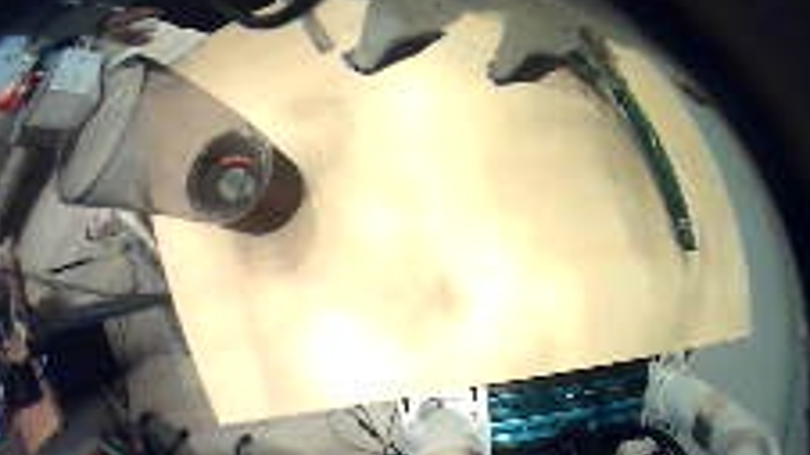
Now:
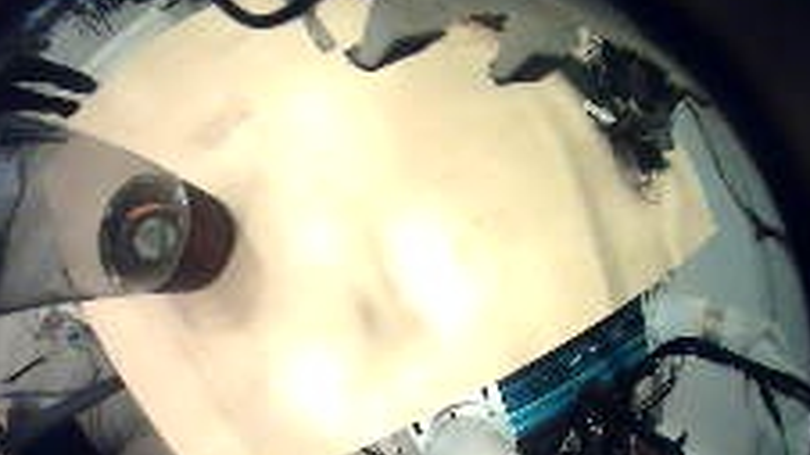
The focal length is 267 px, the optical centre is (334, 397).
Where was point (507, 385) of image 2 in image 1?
[497, 394]
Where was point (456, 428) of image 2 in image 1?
[440, 418]
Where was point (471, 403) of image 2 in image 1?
[458, 399]
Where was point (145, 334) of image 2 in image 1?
[202, 259]
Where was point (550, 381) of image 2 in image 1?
[539, 406]
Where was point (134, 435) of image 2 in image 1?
[156, 351]
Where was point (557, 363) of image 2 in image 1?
[551, 392]
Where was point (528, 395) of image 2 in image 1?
[514, 411]
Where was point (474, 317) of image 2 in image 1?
[481, 323]
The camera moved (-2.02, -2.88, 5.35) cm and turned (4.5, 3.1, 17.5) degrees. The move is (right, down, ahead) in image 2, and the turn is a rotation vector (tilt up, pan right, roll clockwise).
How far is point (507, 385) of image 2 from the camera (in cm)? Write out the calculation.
Match in image 1: (497, 394)
Lens distortion: too large to triangulate
Estimated depth ≈ 34.6 cm
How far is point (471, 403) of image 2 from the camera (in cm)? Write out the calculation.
Match in image 1: (458, 399)
Lens distortion: too large to triangulate
Estimated depth ≈ 34.1 cm
